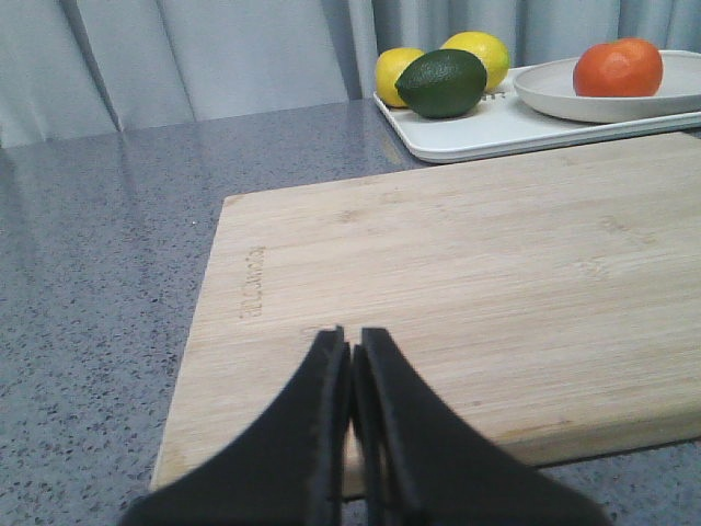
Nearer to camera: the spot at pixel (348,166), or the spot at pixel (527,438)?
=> the spot at pixel (527,438)
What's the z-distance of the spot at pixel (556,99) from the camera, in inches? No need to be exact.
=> about 18 inches
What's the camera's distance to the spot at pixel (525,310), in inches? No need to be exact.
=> about 9 inches
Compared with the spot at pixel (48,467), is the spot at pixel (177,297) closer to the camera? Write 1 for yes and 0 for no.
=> 0
